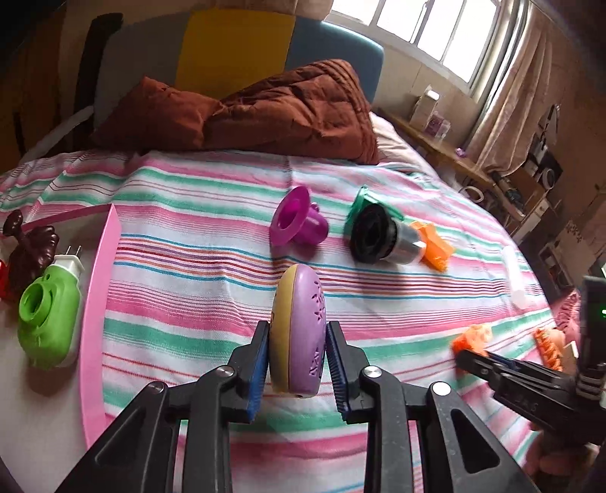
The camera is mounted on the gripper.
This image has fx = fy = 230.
### Is the purple oval case near (297,334) or the striped bedsheet near (189,265) the nearer one? Answer in JSON.
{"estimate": "purple oval case"}

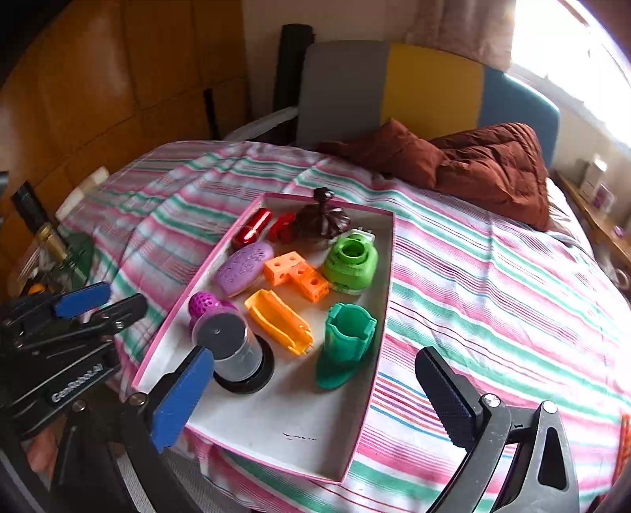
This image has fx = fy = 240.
### Is the shallow pink-rimmed box near (283,418) or the red cylinder near (252,230) the nearer one? Answer in JSON.
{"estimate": "shallow pink-rimmed box"}

